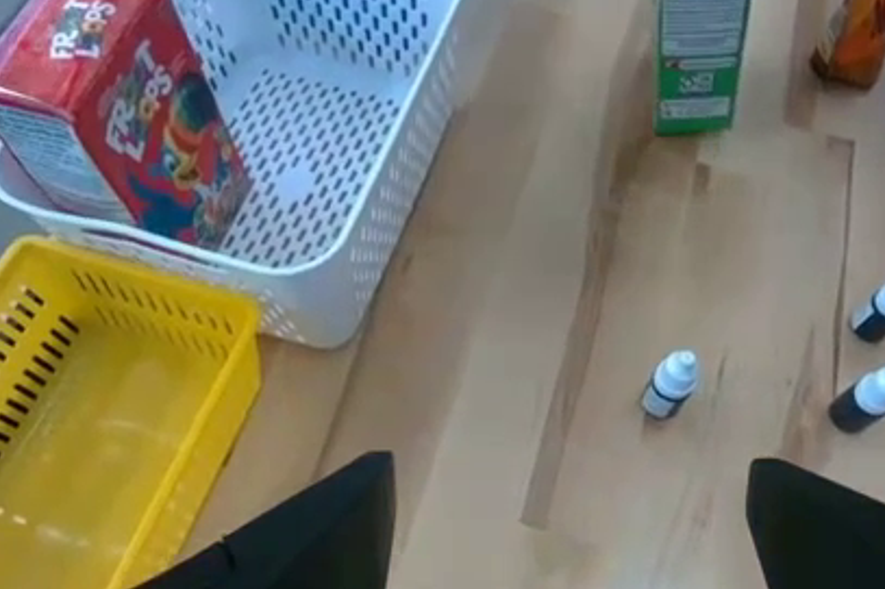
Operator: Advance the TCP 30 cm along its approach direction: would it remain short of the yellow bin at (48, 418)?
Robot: No
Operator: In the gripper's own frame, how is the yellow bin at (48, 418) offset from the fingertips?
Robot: Left by 21.8 cm, down by 7.6 cm, forward by 18.8 cm
